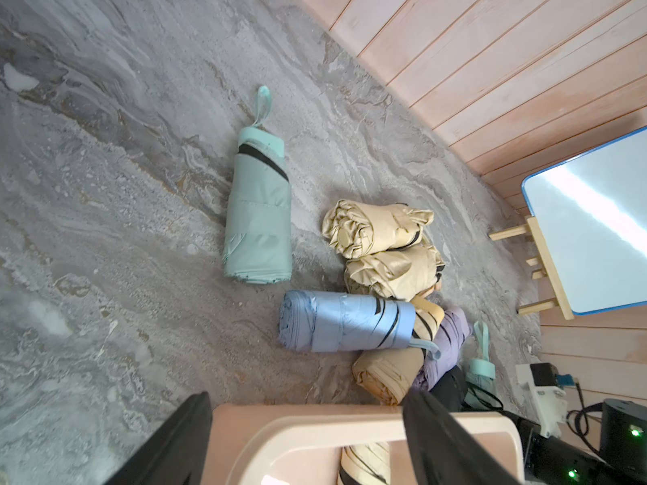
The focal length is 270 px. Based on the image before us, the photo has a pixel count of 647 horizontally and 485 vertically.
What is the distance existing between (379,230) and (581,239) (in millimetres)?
486

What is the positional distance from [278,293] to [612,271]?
2.095 ft

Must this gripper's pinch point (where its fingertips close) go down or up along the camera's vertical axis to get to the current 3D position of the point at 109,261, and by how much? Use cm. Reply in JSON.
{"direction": "up", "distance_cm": 3.8}

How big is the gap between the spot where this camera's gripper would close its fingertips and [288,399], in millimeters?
220

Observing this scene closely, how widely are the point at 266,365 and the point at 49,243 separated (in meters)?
0.210

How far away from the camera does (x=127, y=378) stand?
0.209 meters

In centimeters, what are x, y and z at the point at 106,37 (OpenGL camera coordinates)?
(-20.3, 17.9, -24.4)

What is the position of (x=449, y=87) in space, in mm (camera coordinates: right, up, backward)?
(225, 263, -513)

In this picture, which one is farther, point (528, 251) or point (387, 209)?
point (528, 251)

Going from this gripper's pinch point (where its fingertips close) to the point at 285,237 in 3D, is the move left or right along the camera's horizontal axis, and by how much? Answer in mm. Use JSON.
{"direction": "left", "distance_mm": 34}

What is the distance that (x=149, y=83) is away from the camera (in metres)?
0.260

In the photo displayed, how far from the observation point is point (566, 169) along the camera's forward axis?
1.748ft

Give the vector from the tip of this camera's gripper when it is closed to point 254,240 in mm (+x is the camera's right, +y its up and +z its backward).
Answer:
(-60, 54, -161)

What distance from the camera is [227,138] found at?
0.979 ft

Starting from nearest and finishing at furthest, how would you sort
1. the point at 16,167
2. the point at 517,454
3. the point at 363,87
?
the point at 16,167 < the point at 517,454 < the point at 363,87

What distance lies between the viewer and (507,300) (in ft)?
2.028

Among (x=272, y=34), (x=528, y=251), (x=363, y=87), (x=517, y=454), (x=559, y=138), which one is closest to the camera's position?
(x=517, y=454)

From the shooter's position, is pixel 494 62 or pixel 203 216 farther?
pixel 494 62

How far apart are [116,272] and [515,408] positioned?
0.717 m

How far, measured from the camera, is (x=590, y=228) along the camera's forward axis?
54.1 cm

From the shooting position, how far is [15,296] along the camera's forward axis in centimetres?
18.0

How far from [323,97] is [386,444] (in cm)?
42.7

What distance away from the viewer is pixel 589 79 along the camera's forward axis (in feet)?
1.557

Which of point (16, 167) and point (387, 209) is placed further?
point (387, 209)

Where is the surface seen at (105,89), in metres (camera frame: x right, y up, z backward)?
(-0.198, 0.130, -0.237)

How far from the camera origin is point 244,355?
0.267m

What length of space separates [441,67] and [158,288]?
535 mm
